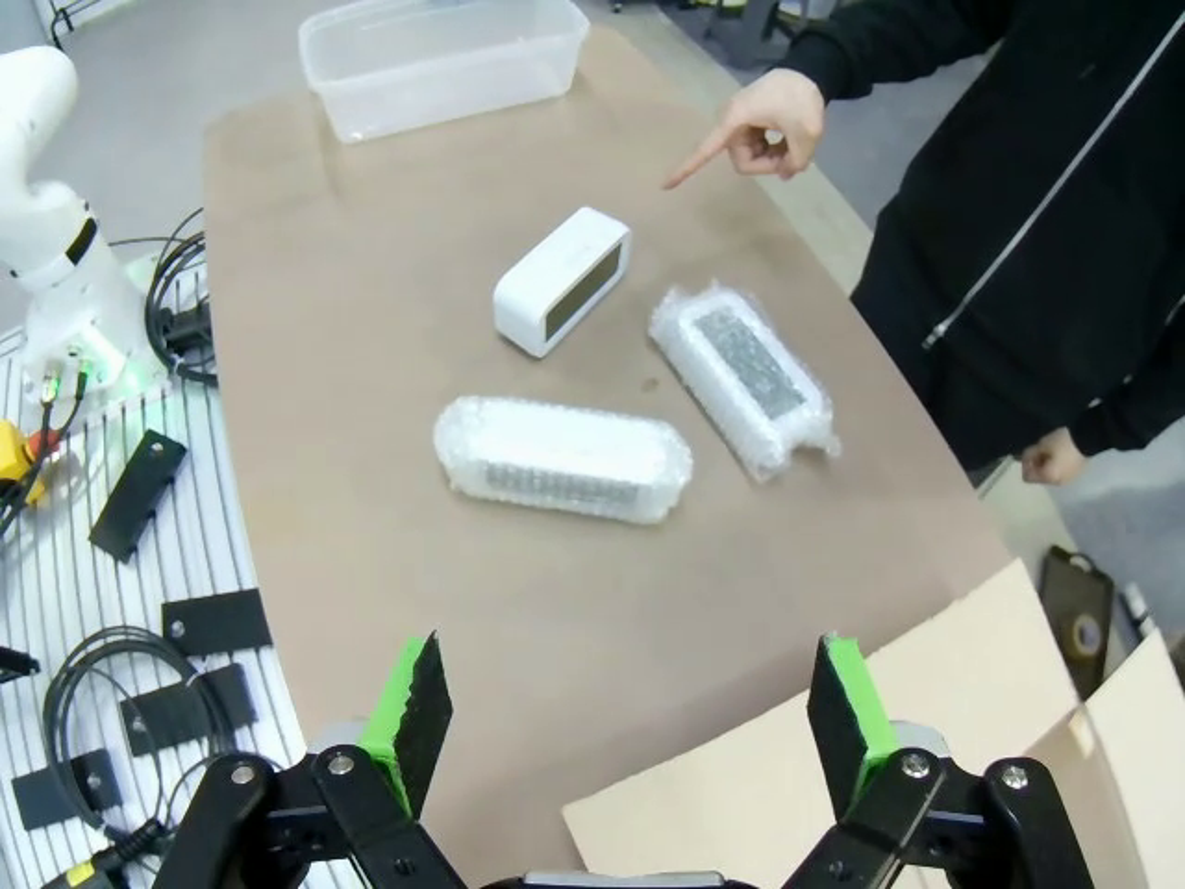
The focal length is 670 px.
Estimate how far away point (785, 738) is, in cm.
33.4
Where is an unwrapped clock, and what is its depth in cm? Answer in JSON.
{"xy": [561, 278], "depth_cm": 52.7}
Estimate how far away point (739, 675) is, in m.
0.468
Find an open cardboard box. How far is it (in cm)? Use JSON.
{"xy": [982, 682], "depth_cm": 36.0}
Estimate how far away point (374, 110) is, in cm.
64.5
